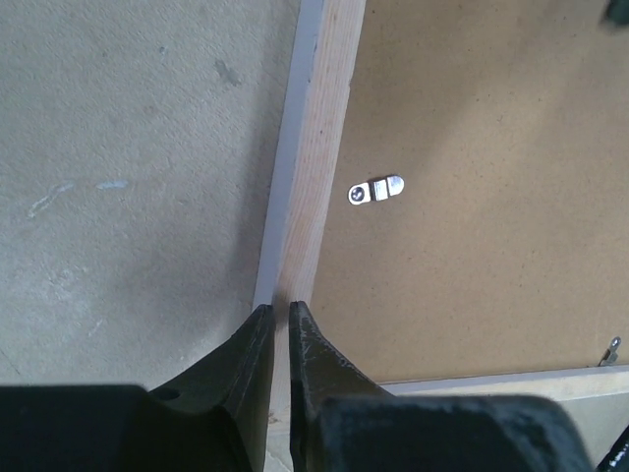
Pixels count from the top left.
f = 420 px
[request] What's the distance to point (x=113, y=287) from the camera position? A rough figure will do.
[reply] 15 cm.
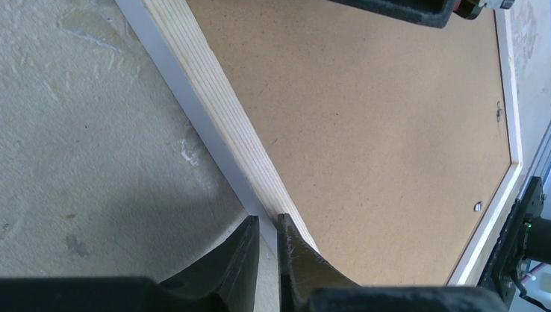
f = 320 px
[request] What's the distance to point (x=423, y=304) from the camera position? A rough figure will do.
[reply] 3 cm.
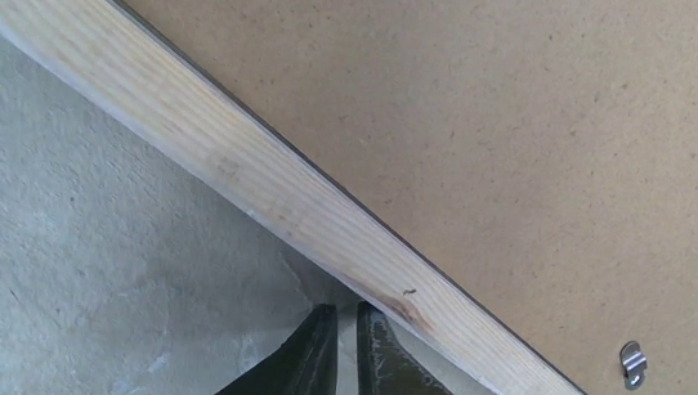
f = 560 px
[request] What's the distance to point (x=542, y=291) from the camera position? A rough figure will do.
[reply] 16 cm.
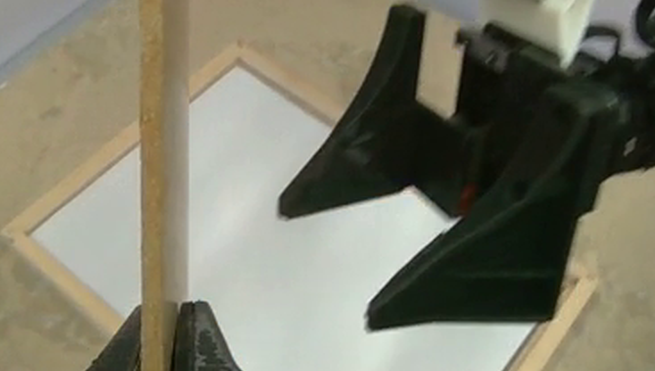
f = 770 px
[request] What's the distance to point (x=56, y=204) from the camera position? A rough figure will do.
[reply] 71 cm.
